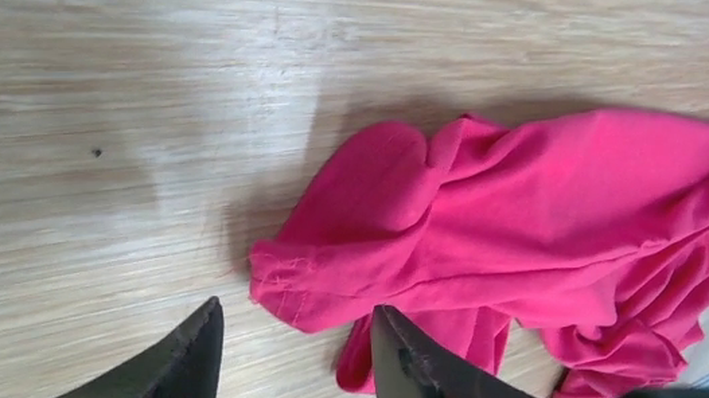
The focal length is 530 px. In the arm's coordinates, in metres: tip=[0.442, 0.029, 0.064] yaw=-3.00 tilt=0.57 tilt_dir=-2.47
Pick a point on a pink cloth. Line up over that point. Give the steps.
Pink cloth: pixel (587, 227)
Going straight down, the gripper lands at: (232, 228)
Error right in the image ≈ 0.185 m
Error up in the image ≈ -0.046 m
Image right, in the arm's axes = (cos(yaw), sin(yaw)) = (cos(-3.00), sin(-3.00)) = (-0.990, -0.141)
Image up, in the arm's axes = (-sin(yaw), cos(yaw)) = (0.141, -0.990)
Move = error right · image right + error up · image up = 0.185 · (-0.990, -0.141) + (-0.046) · (0.141, -0.990) = (-0.190, 0.019) m
New position = tip + move = (0.442, 0.029) + (-0.190, 0.019) = (0.252, 0.048) m
Distance to move = √((-0.190)² + 0.019²) = 0.191 m
Already lined up (within 0.02 m)? 0.191 ≥ 0.02, so no
